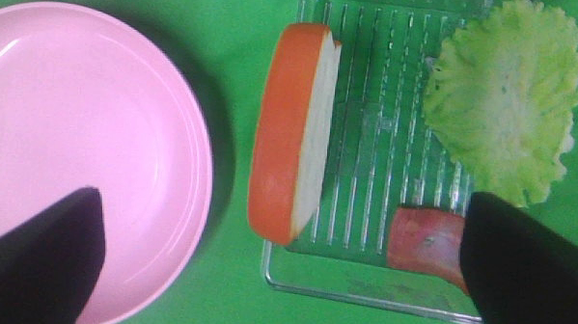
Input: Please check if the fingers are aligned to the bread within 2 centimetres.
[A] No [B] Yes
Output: B
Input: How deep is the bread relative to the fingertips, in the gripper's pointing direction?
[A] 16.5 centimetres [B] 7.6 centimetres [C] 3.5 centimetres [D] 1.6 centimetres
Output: B
